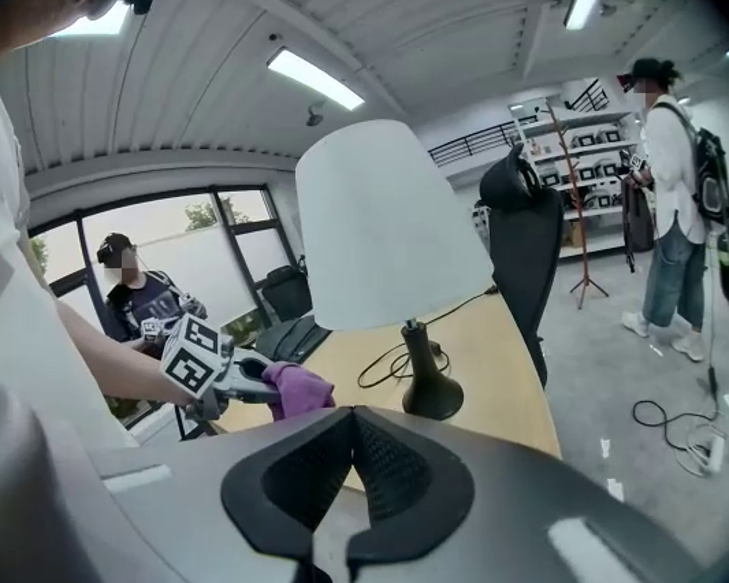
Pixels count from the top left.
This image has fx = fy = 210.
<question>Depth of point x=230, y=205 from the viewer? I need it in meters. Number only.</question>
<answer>2.51</answer>
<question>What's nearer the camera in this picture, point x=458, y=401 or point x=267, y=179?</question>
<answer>point x=458, y=401</answer>
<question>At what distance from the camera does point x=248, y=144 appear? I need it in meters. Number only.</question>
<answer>2.23</answer>
